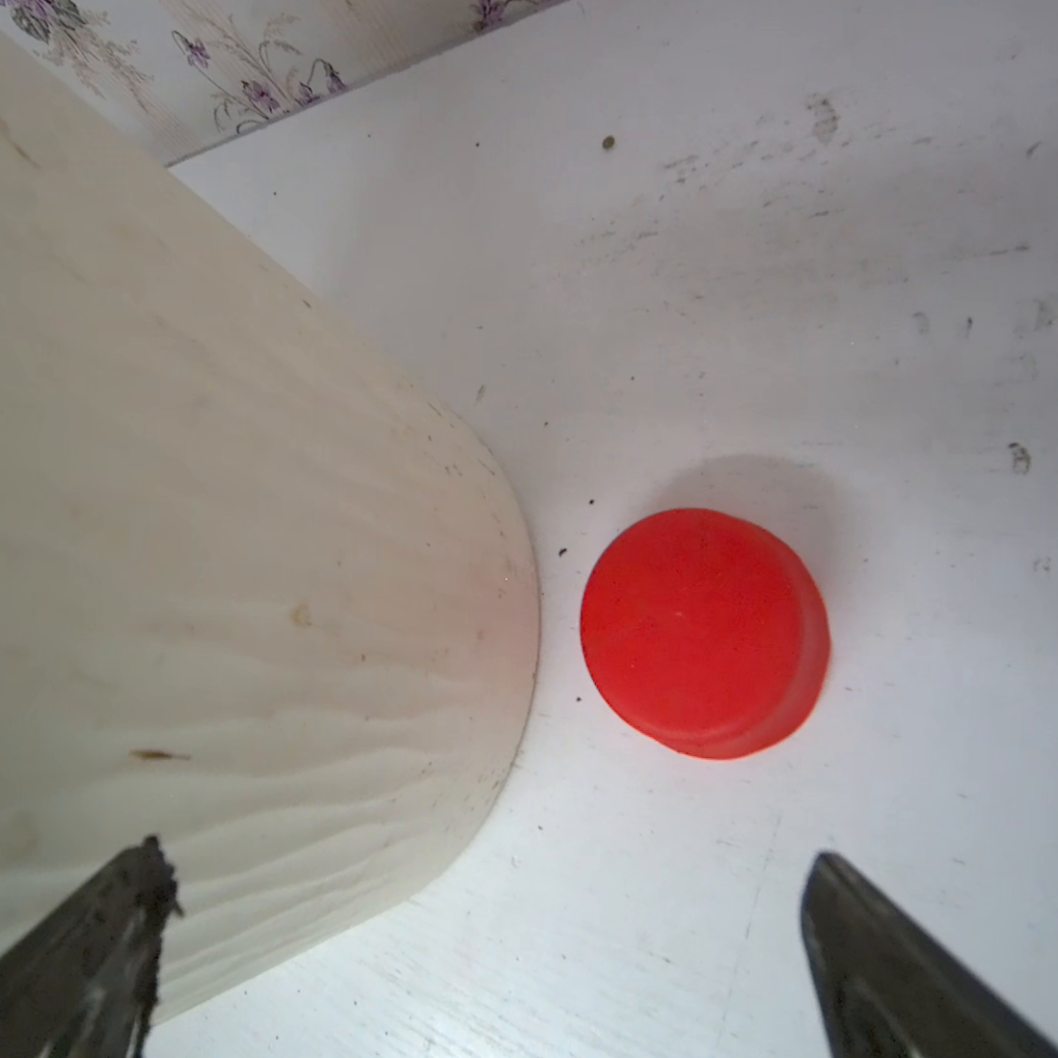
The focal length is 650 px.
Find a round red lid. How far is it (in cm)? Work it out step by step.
Pixel: (706, 631)
Edges: (653, 739), (759, 527)
Span in pixels = √((759 - 653)² + (739 - 527)²) = 237 px
True span ≈ 6.4 cm
Depth = focal length × true span / span in pixels = 650 × 6.4 / 237 = 17.6 cm
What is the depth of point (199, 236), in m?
0.140
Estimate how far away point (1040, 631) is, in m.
0.169
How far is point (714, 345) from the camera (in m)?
0.233
